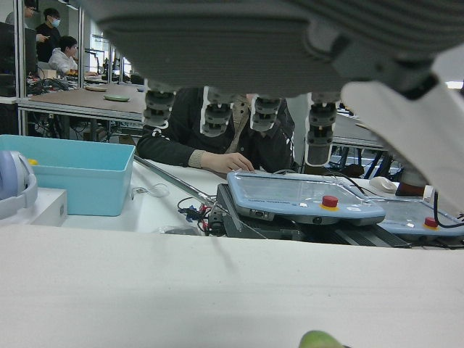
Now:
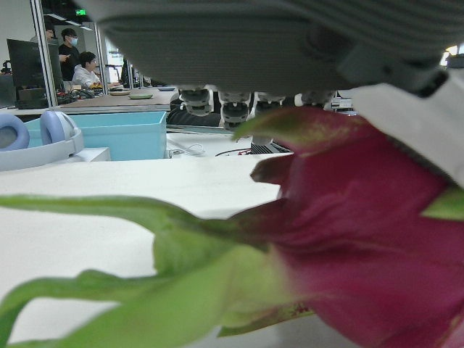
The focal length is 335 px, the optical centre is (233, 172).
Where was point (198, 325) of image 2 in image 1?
out of view
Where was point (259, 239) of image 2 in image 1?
out of view
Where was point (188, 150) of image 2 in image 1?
[152, 189]
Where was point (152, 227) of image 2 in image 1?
out of view
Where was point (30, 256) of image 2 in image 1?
out of view
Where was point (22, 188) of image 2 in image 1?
out of view
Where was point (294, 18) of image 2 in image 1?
on the gripper
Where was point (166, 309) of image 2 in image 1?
out of view
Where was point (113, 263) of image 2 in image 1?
out of view
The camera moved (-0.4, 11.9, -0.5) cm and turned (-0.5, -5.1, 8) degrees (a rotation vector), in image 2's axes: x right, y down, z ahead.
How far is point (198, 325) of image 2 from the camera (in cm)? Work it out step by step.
Match in image 1: out of view, so can't triangulate
Depth by eye ≈ 8.9 cm
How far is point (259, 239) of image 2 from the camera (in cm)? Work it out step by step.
Match in image 1: out of view, so can't triangulate
Depth by eye ≈ 10.1 cm
